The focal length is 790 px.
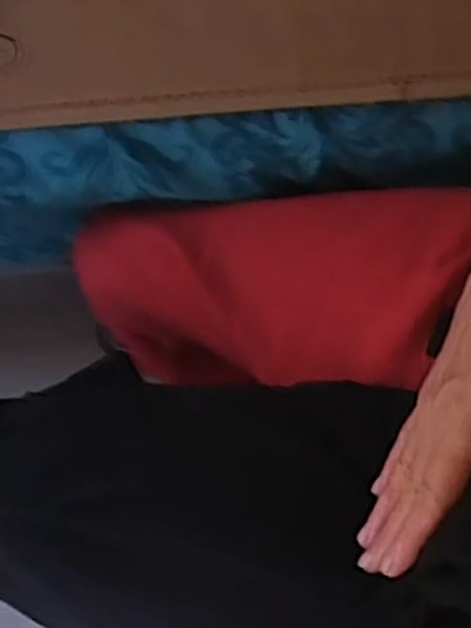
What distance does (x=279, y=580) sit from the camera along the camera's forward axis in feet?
1.412

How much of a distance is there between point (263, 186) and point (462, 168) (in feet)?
0.476

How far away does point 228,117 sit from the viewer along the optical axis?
1.810 feet

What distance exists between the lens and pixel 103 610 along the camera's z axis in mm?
478

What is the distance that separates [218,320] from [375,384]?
12.2cm

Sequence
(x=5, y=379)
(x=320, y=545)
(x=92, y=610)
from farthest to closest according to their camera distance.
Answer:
1. (x=5, y=379)
2. (x=92, y=610)
3. (x=320, y=545)

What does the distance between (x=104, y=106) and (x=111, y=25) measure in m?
0.062

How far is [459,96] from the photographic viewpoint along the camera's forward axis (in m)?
0.548

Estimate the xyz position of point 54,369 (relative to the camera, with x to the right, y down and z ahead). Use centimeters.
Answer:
(-24.4, 7.2, 108.5)

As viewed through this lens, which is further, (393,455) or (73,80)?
(73,80)

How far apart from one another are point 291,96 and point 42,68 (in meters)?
0.178

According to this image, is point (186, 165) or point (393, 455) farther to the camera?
point (186, 165)

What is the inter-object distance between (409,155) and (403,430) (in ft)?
0.701

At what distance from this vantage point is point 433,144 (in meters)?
0.555

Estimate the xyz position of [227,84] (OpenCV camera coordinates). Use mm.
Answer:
(-6, -163, 547)

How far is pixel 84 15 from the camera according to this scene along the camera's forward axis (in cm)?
55.7

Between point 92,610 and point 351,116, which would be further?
point 351,116

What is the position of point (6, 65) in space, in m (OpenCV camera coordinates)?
(-0.163, -0.177, 0.552)

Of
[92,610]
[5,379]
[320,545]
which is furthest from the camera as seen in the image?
[5,379]

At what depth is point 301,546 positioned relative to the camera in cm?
44.0

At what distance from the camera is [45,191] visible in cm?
56.0

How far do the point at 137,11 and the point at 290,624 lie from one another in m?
0.411

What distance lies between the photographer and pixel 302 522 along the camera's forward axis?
44.8cm
